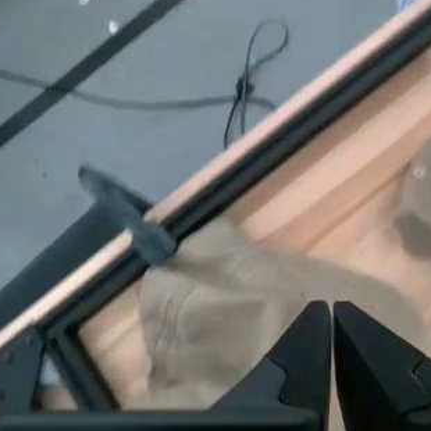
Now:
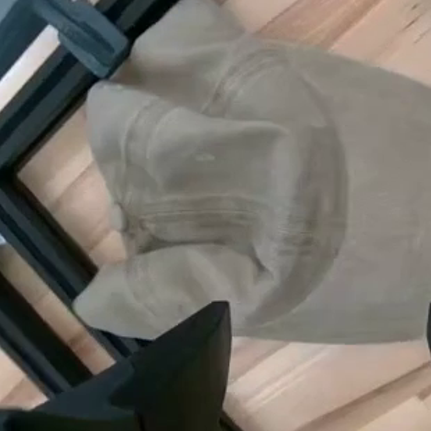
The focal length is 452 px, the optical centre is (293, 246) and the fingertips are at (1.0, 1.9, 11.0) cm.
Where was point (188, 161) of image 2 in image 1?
[205, 321]
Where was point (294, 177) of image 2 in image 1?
[273, 333]
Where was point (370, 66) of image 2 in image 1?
[332, 264]
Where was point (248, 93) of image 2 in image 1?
[249, 278]
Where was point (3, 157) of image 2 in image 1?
[74, 317]
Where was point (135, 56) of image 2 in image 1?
[179, 253]
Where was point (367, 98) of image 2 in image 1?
[330, 283]
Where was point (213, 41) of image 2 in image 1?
[230, 246]
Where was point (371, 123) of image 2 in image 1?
[330, 299]
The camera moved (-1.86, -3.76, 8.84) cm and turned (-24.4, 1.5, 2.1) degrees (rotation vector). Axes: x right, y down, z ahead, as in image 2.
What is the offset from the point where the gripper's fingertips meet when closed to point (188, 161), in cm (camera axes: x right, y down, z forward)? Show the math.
Match in image 1: (205, 321)
Lens distortion: small
Without the rotation = (205, 321) rotated by (24.4, -1.5, -2.1) degrees = (190, 129)
Disparity in y = 129 − 161 = -32 px
Pixels from centre = 129 − 246 = -117 px
Depth = (focal length × move down − pixels from centre × move ahead) ÷ disparity = (452 × (-3.76) − (-117) × 8.84) ÷ (-32) = (-1699.52 − (-1034.28)) ÷ (-32) = -665.24 ÷ (-32) = 20.8 cm
Right of the camera = (x − centre x) × depth ÷ focal length = (188 − 293) × 20.8 ÷ 452 = -4.8 cm
Down from the camera = (y − centre y) × depth ÷ focal length = (161 − 246) × 20.8 ÷ 452 = -3.9 cm
From the fingertips = (right, down, depth) − fingertips = (-4.8, -3.9, 20.8) − (1.0, 1.9, 11.0) = (-5.8, -5.8, 9.8) cm
If I closed now, would that point be between the fingertips? no
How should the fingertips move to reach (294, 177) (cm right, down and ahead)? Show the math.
Match in image 1: (273, 333)
Lens distortion: small
Without the rotation = (273, 333) rotated by (24.4, -1.5, -2.1) degrees = (260, 138)
Disparity in y = 138 − 177 = -39 px
Pixels from centre = 138 − 246 = -108 px
Depth = (focal length × move down − pixels from centre × move ahead) ÷ disparity = (452 × (-3.76) − (-108) × 8.84) ÷ (-39) = (-1699.52 − (-954.72)) ÷ (-39) = -744.8 ÷ (-39) = 19.1 cm
Right of the camera = (x − centre x) × depth ÷ focal length = (294 − 293) × 19.1 ÷ 452 = 0.0 cm
Down from the camera = (y − centre y) × depth ÷ focal length = (177 − 246) × 19.1 ÷ 452 = -2.9 cm
From the fingertips = (right, down, depth) − fingertips = (0.0, -2.9, 19.1) − (1.0, 1.9, 11.0) = (-1.0, -4.8, 8.1) cm
If I closed now, would that point be between the fingertips? no
